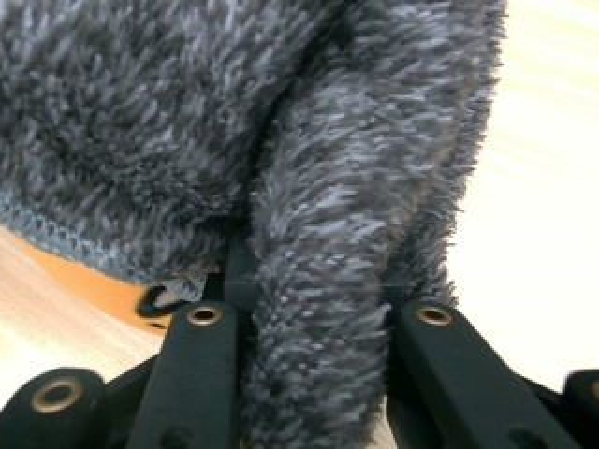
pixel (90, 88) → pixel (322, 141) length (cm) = 4.0
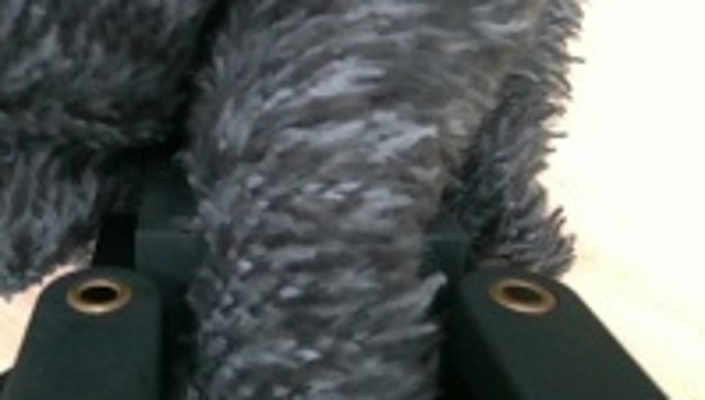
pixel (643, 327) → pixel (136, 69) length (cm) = 12.6
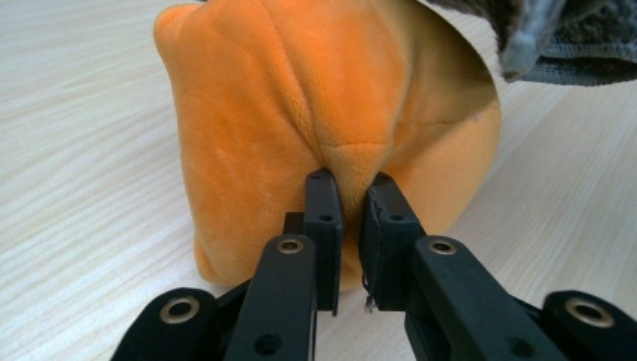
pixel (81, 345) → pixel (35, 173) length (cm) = 10.5
